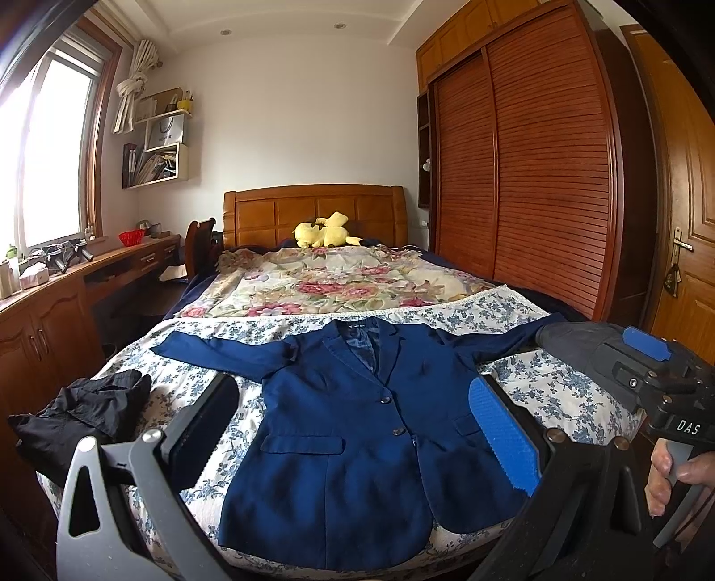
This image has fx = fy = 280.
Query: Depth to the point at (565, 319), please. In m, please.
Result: 0.683 m
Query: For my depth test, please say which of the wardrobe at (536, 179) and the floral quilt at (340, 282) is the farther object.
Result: the floral quilt
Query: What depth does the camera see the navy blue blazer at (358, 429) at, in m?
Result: 0.414 m
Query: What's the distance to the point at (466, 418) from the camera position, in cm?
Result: 41.8 cm
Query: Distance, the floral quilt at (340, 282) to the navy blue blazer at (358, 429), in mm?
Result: 992 mm
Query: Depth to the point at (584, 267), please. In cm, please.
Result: 74.3 cm
